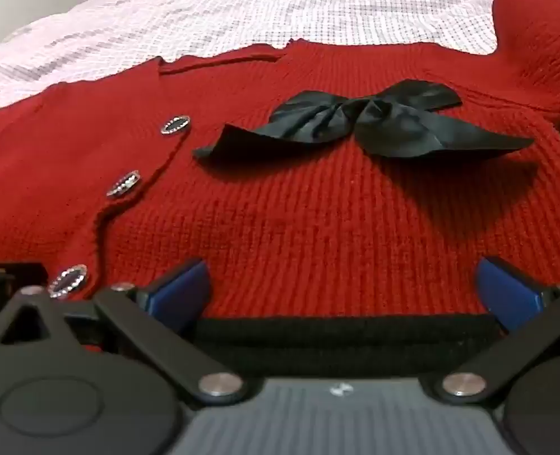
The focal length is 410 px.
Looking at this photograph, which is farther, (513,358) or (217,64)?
(217,64)

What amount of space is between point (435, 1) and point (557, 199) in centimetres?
42.2

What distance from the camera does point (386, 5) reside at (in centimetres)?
45.0

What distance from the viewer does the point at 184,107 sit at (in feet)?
0.961

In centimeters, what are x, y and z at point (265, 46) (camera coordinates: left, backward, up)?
(1.7, -37.6, 17.1)

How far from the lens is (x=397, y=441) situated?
0.049 metres

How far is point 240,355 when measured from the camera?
0.120 m

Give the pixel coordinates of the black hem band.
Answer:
[343,332]

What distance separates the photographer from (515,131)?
0.180 meters

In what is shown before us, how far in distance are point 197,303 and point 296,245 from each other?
0.167 ft

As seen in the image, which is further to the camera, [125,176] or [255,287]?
[125,176]

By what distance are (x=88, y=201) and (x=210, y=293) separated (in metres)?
0.113

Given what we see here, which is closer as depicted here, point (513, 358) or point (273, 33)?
point (513, 358)

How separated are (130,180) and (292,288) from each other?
0.109m

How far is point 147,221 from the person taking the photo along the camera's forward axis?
183 mm

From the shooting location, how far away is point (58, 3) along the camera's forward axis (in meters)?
2.192

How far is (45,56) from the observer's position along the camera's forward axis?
514mm

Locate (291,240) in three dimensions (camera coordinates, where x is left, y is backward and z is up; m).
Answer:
(-0.005, -0.165, -0.005)
